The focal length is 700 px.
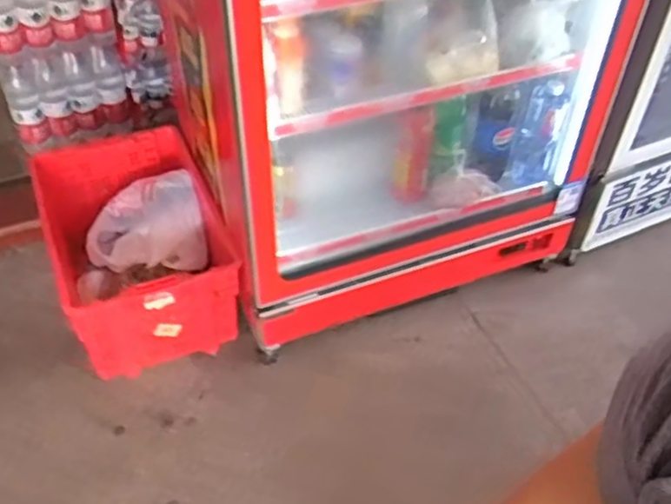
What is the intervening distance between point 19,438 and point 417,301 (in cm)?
104.0

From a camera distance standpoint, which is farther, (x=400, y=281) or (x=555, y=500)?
(x=400, y=281)

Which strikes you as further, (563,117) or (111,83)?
(111,83)

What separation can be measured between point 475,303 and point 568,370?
0.297 metres

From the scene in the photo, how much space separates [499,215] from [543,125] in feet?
0.827

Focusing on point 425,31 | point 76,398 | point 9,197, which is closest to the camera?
point 425,31

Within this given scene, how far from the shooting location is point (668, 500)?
0.855 feet

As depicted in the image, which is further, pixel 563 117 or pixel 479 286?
pixel 479 286

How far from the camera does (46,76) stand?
216.5 centimetres

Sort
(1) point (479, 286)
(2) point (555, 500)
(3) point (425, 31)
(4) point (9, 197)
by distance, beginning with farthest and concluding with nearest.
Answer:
1. (4) point (9, 197)
2. (1) point (479, 286)
3. (3) point (425, 31)
4. (2) point (555, 500)

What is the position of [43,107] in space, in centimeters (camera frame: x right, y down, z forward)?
(-92.2, -45.6, 219.1)

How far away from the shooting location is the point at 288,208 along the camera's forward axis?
1.729m

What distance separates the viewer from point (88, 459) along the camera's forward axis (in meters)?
1.569

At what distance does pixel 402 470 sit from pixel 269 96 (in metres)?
0.880

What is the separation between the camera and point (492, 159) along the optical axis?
71.33 inches

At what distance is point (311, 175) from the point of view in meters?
1.680

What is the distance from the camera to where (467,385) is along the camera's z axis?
5.795 feet

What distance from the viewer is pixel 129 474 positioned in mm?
1550

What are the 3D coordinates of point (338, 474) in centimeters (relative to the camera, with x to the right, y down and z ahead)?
(0.7, 50.3, 156.7)

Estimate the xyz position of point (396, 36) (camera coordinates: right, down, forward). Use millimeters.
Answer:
(131, -460, 1488)

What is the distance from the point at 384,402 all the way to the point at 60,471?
760 mm

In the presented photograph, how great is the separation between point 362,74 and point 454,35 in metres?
0.231

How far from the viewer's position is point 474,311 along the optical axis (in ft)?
6.251
